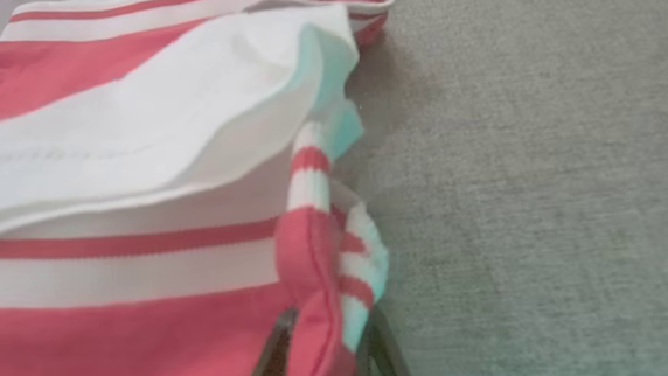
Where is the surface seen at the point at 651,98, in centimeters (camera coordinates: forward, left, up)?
(15.2, -8.0, 2.2)

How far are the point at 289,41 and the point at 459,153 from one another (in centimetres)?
5.5

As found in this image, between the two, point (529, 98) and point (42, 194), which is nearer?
point (42, 194)

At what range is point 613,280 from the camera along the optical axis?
0.111m

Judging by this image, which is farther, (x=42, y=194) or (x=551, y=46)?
(x=551, y=46)

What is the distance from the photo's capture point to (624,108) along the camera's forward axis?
0.151 metres

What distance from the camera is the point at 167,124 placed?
118 mm

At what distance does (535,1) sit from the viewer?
0.209 metres

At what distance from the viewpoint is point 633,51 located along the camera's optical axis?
0.170 metres

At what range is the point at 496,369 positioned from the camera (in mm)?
102

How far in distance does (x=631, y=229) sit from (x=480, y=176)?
0.116 feet

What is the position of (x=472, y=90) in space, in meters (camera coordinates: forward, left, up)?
(0.170, -0.039, 0.027)

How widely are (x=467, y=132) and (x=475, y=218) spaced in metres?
0.033

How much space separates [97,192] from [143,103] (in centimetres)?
2.5

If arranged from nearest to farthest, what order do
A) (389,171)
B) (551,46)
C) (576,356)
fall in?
(576,356) → (389,171) → (551,46)

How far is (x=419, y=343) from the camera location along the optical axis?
4.28 inches

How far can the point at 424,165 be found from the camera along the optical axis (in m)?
0.148

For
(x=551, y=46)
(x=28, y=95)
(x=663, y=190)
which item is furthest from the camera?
(x=28, y=95)

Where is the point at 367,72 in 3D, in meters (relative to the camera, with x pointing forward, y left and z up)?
(0.190, -0.010, 0.036)

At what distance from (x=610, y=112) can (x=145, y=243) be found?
117 millimetres

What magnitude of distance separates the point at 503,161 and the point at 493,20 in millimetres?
77

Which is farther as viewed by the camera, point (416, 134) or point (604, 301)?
point (416, 134)

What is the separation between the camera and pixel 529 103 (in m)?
0.160
